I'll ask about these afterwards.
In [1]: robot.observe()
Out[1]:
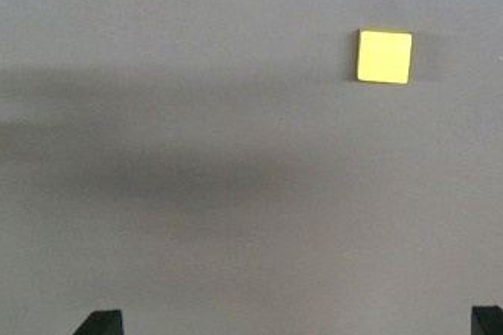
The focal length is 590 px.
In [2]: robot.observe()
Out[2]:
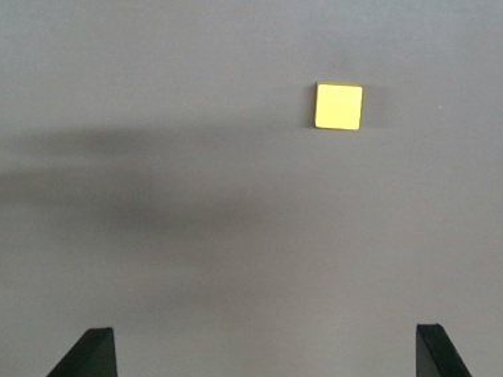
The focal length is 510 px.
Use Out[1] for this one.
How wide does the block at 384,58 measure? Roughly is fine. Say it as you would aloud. Two inches.
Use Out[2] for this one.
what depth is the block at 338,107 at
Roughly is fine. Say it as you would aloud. Twenty-three inches.
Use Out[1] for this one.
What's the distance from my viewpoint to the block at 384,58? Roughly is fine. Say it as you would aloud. Twenty-three inches.
